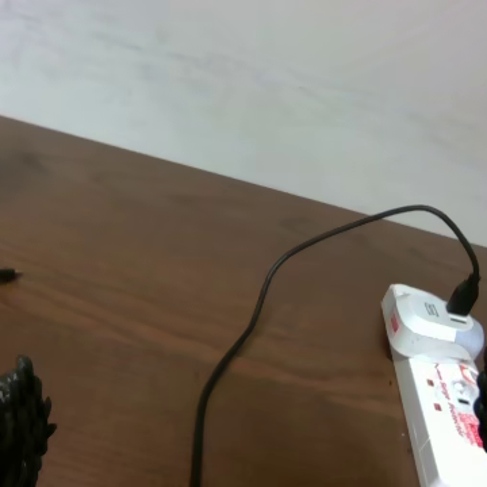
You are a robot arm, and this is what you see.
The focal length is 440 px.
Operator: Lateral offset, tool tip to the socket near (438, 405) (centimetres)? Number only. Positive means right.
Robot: +12.6
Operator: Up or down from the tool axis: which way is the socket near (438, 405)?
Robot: down
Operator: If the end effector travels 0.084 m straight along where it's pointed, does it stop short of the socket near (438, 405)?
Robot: Yes.
